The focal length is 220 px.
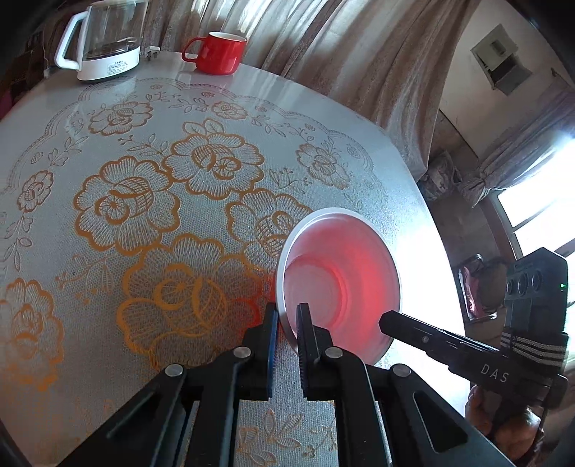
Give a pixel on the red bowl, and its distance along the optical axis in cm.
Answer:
(341, 283), 19.8 cm

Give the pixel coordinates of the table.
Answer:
[107, 251]

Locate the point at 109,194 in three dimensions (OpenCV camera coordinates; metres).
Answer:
(-0.164, -0.053, 0.151)

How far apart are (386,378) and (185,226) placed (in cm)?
18.0

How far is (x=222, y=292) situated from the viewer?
168mm

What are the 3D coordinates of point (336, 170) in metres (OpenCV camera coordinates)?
(0.078, -0.123, 0.319)

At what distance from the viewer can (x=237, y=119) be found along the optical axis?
10.77 inches

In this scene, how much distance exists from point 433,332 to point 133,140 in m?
0.33

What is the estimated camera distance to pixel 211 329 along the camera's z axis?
0.15 metres

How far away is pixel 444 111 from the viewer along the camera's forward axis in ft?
4.72

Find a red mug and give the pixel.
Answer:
(217, 51)

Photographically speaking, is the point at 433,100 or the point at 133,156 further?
the point at 433,100

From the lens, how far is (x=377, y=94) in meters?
1.14

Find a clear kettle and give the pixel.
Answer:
(104, 39)

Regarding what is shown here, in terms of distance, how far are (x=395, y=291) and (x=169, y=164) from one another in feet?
0.81

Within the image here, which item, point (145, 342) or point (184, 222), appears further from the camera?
point (184, 222)

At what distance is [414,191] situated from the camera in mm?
456

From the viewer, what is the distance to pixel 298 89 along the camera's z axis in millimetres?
434

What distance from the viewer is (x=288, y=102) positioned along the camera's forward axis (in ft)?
1.21

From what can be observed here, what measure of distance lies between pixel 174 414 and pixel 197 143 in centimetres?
25.8

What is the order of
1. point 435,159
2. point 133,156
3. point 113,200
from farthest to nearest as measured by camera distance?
point 435,159
point 133,156
point 113,200
